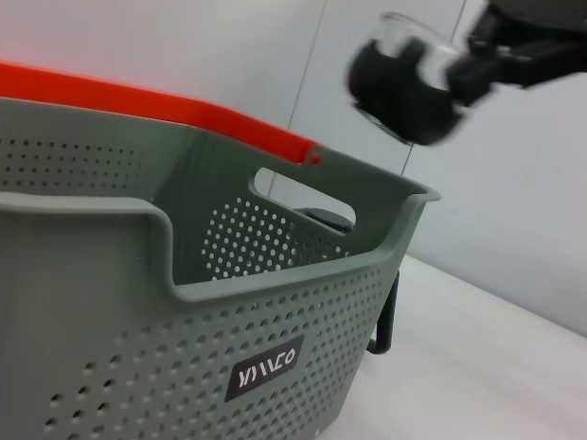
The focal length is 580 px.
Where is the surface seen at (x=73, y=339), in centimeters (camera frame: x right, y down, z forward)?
(-7.3, 3.9, 19.1)

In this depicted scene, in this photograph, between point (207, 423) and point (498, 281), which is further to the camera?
point (498, 281)

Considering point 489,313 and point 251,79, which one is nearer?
point 251,79

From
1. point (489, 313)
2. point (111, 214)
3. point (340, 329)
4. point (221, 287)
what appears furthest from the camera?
point (489, 313)

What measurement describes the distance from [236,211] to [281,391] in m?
0.238

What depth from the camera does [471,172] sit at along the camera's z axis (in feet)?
3.059

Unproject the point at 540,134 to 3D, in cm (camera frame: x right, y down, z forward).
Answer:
(36.8, -12.8, 87.5)

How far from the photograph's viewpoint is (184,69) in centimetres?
52.1

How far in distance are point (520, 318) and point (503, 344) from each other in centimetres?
14.0

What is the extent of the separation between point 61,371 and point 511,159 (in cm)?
83.0

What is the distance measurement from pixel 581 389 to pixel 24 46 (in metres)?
0.652

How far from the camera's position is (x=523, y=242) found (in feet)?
2.944

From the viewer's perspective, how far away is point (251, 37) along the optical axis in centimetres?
57.3

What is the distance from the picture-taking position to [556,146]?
34.04 inches

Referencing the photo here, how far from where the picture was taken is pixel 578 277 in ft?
2.820

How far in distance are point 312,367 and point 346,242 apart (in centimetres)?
14.6

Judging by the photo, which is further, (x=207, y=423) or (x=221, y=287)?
(x=207, y=423)

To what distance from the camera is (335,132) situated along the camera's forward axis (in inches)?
30.28

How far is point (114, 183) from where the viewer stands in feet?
1.601

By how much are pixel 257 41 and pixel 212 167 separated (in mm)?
146

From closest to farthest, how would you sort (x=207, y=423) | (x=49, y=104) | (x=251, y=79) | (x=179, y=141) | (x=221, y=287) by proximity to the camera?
(x=221, y=287) → (x=207, y=423) → (x=49, y=104) → (x=179, y=141) → (x=251, y=79)

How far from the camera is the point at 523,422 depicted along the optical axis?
544 millimetres

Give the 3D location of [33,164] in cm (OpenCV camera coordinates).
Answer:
(-19.2, -4.1, 42.7)
